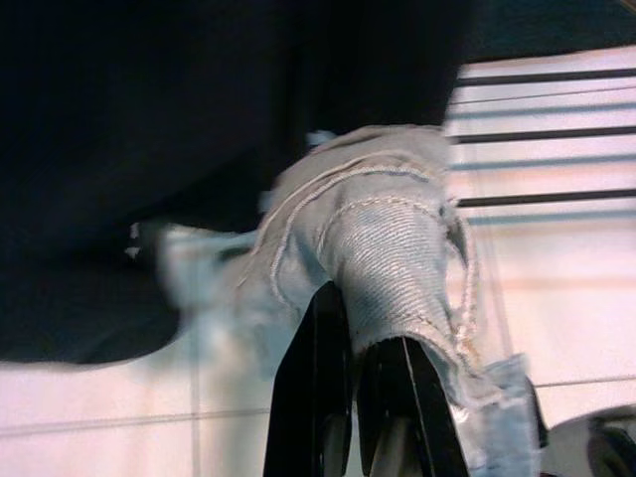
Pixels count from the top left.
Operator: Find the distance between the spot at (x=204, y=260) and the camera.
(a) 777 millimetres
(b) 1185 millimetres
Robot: a
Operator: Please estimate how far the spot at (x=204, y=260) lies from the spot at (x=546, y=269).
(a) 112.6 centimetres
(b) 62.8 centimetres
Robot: b
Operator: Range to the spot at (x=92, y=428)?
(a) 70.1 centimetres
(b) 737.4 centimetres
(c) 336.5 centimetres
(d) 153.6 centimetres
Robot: a
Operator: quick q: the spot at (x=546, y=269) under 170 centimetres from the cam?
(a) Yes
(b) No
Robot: a
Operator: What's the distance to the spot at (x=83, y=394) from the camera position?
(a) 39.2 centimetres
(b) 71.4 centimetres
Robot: b
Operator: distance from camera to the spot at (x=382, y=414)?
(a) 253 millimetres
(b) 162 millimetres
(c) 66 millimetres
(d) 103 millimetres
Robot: c
